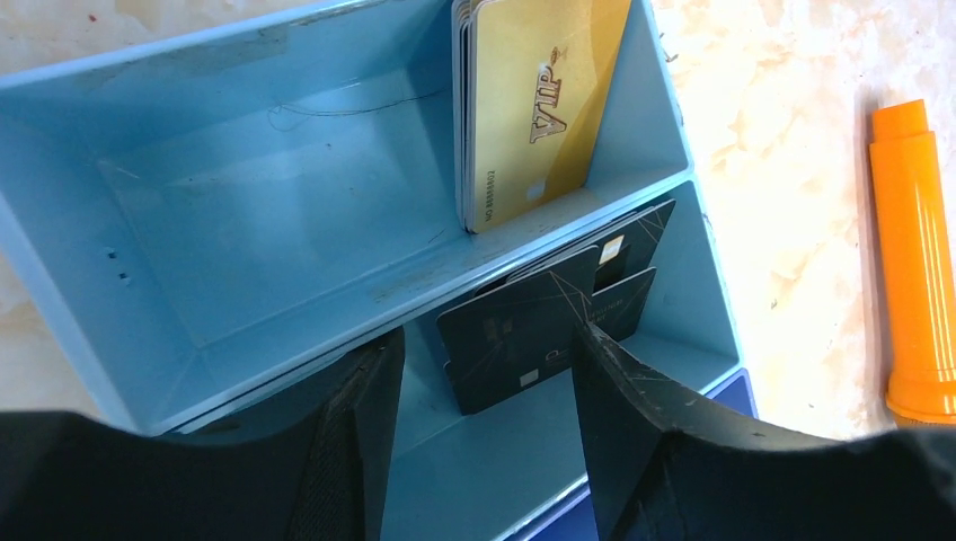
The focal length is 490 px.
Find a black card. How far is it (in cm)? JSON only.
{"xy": [509, 329], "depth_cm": 17.2}
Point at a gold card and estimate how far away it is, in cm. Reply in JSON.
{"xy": [546, 40], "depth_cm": 14.1}
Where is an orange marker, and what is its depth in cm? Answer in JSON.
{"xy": [904, 162], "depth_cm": 29.9}
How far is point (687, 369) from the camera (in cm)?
18.0
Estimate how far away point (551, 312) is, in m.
0.175
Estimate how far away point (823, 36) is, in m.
0.291
